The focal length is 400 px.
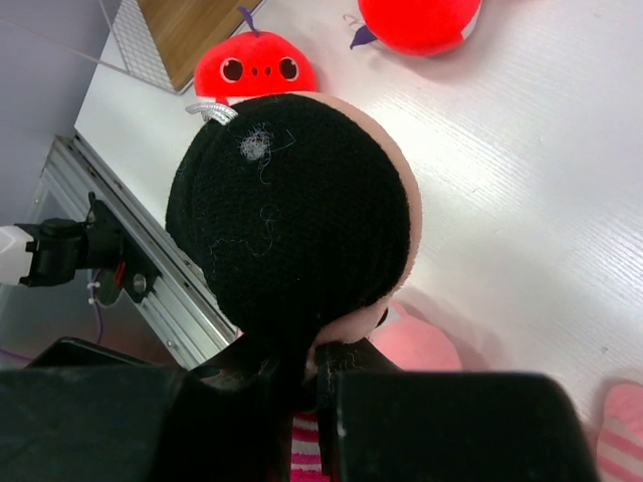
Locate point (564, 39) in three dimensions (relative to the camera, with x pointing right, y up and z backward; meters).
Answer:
(0.203, 0.172, -0.330)

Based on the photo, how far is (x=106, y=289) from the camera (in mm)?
652

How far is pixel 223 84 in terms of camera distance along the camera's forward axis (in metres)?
0.39

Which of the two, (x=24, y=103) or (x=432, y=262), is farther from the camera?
(x=24, y=103)

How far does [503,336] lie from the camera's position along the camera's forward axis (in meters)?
0.35

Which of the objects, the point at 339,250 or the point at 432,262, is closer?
the point at 339,250

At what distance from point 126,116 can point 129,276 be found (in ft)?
0.84

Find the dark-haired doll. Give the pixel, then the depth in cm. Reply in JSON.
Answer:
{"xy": [291, 211], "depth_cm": 9.3}

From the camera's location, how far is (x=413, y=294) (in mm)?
395

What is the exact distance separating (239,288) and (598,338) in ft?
1.10

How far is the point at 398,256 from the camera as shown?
9.9 cm

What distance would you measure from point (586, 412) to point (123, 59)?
754 mm

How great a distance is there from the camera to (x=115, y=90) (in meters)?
0.65

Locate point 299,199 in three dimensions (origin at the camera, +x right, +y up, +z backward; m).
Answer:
(-0.006, 0.010, -0.094)

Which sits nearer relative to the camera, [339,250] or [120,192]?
[339,250]

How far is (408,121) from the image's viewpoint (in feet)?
1.31

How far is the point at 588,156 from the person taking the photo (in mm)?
321

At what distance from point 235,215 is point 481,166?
321mm
